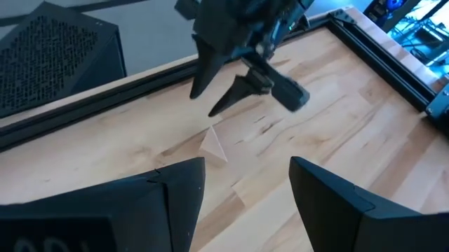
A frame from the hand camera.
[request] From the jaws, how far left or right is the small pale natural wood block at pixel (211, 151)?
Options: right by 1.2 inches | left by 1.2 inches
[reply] left by 1.2 inches
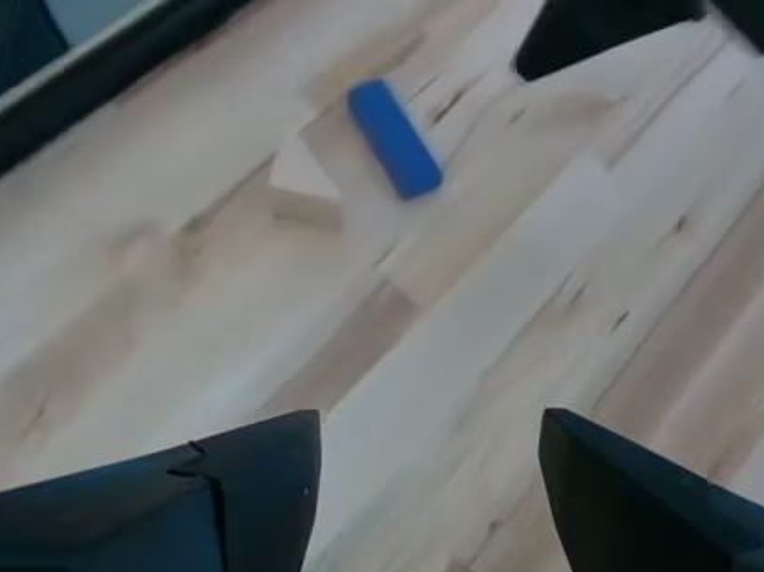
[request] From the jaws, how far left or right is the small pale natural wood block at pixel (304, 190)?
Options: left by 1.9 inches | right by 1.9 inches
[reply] left by 1.9 inches
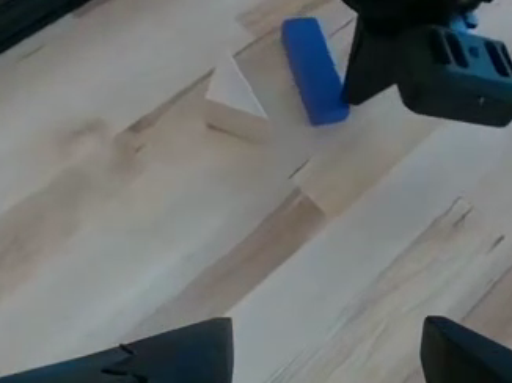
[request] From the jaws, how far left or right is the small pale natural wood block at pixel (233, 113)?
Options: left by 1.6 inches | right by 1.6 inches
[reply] left by 1.6 inches
